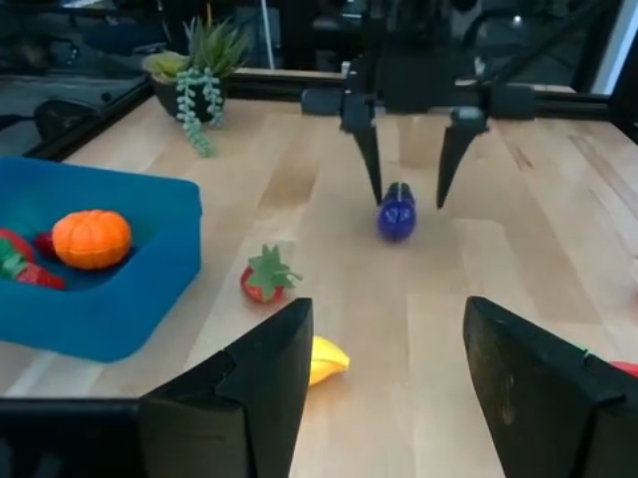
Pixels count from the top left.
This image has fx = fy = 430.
<question>If you tore the picture into two strips with a vertical tear separating the small strawberry seen at [267, 276] from the purple eggplant, which strip would the purple eggplant be on, the left or right strip?</question>
<answer>Right</answer>
<question>From the camera's spot, on which side of the small strawberry seen at [267, 276] should I tell someone to look for the purple eggplant, right or left?</question>
<answer>Right</answer>
